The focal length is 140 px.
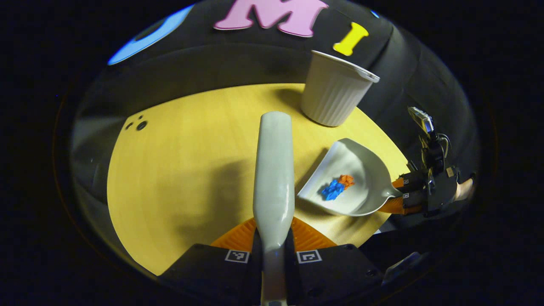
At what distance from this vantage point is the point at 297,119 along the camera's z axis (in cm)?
36.7

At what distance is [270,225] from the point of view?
0.096 meters

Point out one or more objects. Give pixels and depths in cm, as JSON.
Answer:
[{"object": "broom", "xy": [274, 170], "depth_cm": 11.7}]

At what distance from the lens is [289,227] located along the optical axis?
0.333 ft

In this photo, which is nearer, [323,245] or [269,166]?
[323,245]

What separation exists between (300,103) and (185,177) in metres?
0.385

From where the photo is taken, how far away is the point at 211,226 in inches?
7.60

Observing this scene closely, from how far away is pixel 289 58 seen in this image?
0.392 metres

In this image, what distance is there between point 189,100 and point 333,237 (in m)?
0.619

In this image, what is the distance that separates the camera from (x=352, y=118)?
1.299ft

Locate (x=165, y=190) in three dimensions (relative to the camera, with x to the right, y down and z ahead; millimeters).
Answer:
(-220, 80, 211)

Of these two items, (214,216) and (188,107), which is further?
(188,107)

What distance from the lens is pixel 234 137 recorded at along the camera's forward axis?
31.8 cm

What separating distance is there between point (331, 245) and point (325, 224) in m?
0.160

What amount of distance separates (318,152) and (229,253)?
0.286 metres

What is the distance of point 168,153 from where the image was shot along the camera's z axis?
0.264 metres

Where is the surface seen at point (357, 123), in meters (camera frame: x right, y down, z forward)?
(0.294, -0.128, 0.384)

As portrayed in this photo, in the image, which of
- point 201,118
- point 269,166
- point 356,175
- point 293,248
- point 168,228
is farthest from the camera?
point 201,118
